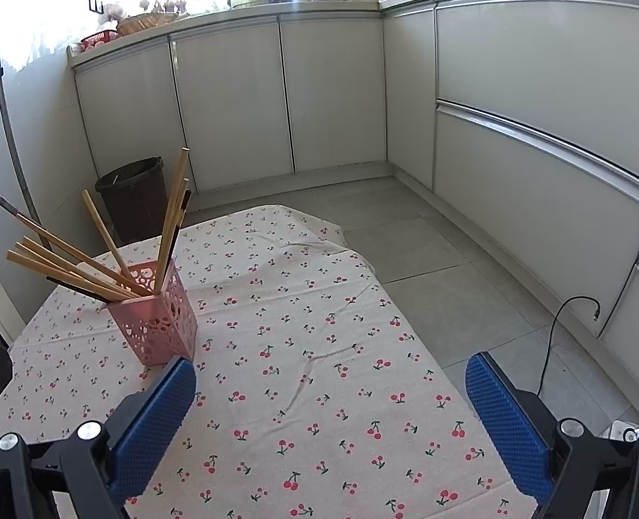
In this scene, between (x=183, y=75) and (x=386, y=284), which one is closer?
(x=386, y=284)

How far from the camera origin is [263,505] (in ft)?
0.719

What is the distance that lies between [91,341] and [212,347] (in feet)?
0.658

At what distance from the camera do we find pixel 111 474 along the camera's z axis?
0.174 feet

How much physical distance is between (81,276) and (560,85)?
796 millimetres

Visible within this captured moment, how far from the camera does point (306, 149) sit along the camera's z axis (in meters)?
1.307

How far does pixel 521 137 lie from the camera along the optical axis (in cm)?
61.9

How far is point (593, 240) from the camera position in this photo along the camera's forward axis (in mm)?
487

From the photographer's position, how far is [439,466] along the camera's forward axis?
9.11 inches

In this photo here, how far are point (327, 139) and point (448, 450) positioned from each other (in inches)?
49.04

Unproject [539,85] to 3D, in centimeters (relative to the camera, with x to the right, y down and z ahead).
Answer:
(44.6, -36.1, 51.3)

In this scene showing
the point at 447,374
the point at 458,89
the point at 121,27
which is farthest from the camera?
the point at 121,27

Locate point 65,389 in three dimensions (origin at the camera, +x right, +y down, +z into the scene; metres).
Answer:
(-0.329, 0.163, 0.318)

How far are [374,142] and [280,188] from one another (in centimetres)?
44.0

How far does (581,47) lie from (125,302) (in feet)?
2.580

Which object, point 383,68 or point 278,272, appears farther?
point 383,68

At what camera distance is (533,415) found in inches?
2.62

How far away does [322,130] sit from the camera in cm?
127.7

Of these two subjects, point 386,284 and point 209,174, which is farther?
point 209,174

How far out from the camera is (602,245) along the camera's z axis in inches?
18.32

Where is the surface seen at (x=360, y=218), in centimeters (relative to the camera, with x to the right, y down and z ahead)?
(14.3, -14.4, 117.6)

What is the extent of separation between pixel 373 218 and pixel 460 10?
752 mm

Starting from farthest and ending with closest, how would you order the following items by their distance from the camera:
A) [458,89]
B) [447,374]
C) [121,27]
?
1. [121,27]
2. [458,89]
3. [447,374]
